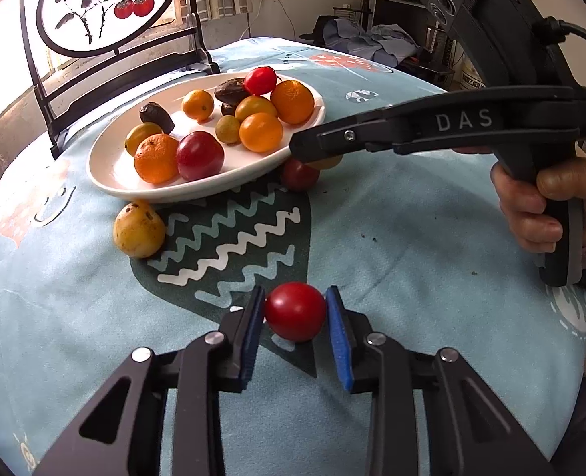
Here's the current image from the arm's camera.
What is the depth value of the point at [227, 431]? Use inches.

3.6 inches

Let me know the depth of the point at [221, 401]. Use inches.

4.0 inches

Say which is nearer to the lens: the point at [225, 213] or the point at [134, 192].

the point at [134, 192]

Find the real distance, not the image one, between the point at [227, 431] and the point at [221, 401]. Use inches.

0.7 inches

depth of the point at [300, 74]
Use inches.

12.9 inches

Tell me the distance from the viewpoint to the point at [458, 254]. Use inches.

5.9 inches

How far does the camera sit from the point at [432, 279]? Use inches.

5.6 inches

